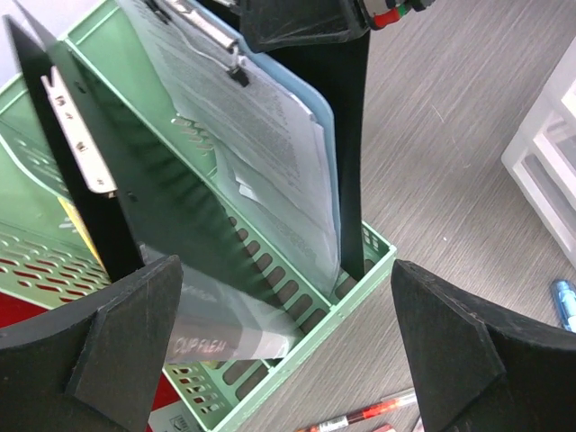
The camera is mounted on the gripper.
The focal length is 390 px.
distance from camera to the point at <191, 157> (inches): 17.7
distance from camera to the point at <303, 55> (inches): 6.9
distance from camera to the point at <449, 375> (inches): 3.7
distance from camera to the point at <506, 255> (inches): 16.7
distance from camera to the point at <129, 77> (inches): 13.5
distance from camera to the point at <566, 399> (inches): 2.2
